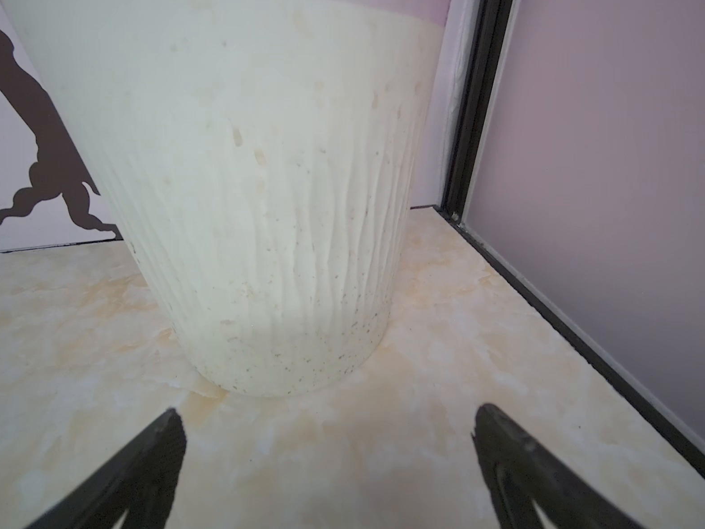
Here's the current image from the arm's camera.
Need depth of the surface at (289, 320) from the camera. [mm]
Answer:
Approximately 190mm
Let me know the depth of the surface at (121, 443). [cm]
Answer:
Approximately 20.9cm
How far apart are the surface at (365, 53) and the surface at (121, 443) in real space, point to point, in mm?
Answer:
Approximately 279mm
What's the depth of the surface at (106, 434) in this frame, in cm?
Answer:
Approximately 21.3cm
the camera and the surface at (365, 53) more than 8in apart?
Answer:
Nope
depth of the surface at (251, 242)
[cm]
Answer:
Approximately 14.9cm
